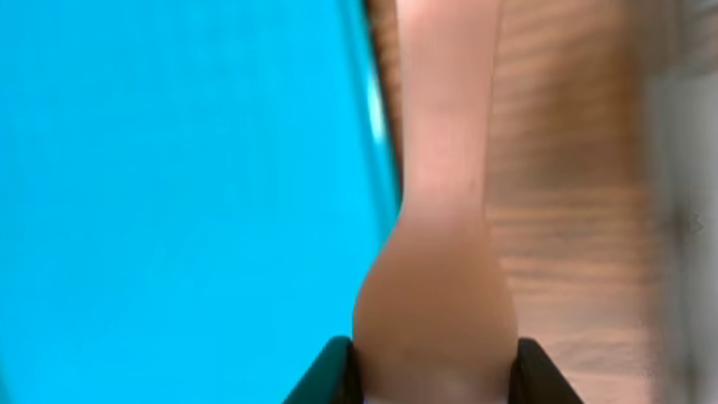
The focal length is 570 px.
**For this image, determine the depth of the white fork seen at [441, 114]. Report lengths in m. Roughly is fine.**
roughly 0.08 meters

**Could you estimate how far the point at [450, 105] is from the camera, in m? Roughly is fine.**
roughly 0.08 meters

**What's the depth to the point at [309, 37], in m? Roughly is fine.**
roughly 0.25 meters

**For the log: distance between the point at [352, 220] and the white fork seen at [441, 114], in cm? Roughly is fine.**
roughly 19 centimeters

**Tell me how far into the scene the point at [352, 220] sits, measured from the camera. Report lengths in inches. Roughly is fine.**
roughly 11 inches

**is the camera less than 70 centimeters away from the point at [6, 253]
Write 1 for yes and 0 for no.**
1

